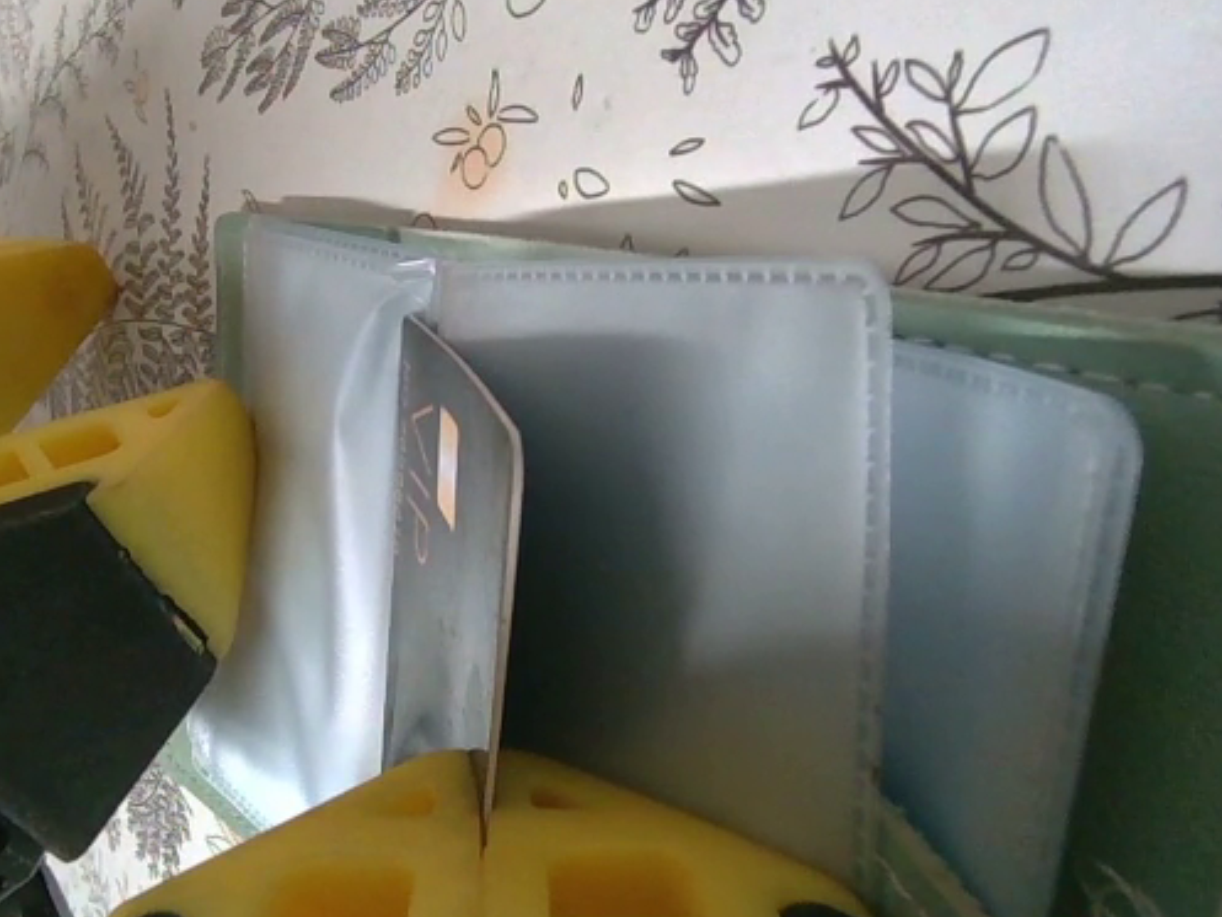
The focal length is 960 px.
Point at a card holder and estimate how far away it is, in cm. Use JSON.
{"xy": [1016, 463], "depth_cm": 5.8}
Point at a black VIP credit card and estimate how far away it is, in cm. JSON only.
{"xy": [458, 451], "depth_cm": 9.3}
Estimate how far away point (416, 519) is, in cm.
11.1
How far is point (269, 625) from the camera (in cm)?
15.4
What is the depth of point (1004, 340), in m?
0.062
